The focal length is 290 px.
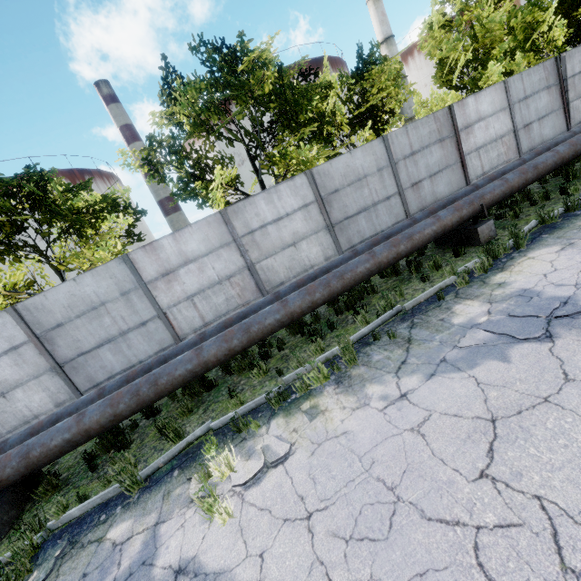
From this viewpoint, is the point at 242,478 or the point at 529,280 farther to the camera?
the point at 529,280

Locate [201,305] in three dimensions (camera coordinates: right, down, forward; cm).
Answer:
(-263, 44, 862)

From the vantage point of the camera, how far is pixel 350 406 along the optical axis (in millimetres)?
4438

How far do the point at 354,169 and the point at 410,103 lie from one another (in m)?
84.4

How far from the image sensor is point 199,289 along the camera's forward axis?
8531 mm

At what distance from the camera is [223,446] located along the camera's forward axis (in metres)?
4.87

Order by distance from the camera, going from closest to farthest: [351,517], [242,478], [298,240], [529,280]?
[351,517]
[242,478]
[529,280]
[298,240]

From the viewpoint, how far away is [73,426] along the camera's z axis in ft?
17.5

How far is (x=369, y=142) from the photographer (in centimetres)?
936

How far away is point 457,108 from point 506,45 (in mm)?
5761

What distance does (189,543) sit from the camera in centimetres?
353

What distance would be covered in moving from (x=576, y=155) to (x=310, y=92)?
810cm

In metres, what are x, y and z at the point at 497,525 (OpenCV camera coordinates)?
(1.75, 1.98, 2.45)

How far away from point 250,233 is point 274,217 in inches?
36.2

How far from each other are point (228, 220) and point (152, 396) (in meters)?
5.06

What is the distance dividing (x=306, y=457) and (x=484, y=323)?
352cm

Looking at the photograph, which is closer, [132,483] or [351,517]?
[351,517]

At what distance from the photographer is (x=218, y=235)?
848 centimetres

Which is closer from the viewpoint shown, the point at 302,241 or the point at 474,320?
the point at 474,320

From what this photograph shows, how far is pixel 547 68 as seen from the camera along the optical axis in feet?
37.3

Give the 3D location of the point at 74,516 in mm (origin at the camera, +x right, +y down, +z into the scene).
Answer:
(-3592, 3758, 4840)

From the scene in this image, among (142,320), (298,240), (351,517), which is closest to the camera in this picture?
(351,517)

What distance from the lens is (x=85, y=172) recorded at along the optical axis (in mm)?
69438
